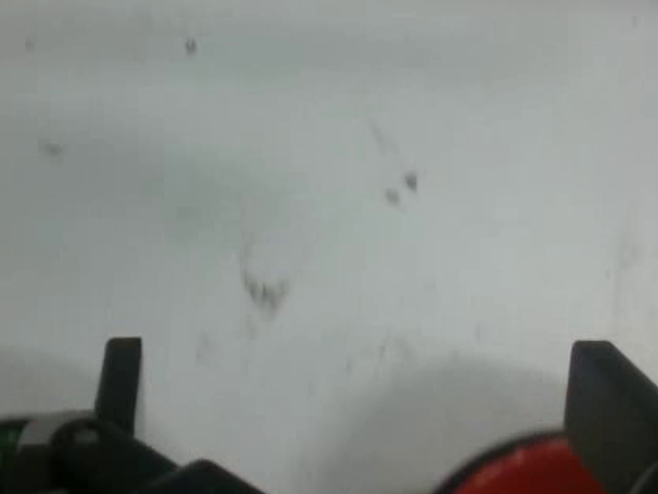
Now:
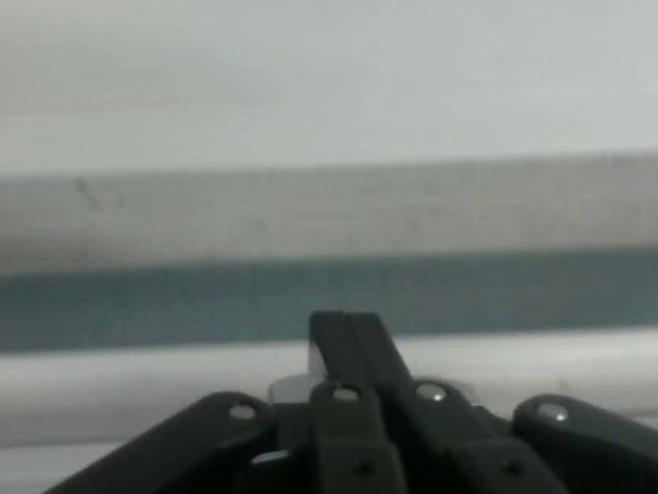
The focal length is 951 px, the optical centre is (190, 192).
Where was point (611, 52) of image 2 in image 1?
out of view
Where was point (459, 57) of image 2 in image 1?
out of view
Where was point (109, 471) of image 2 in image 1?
on the gripper
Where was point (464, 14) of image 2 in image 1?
out of view
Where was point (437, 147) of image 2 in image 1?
out of view
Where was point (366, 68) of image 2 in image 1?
out of view
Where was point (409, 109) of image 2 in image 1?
out of view
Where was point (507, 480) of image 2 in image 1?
on the gripper
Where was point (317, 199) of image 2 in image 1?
out of view
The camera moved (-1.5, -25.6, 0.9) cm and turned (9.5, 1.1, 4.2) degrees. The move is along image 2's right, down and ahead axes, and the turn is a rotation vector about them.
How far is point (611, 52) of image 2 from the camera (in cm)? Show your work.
In image 1: out of view, so can't triangulate
Depth: about 25.2 cm
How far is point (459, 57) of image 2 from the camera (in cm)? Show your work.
In image 1: out of view, so can't triangulate
Depth: about 25.2 cm
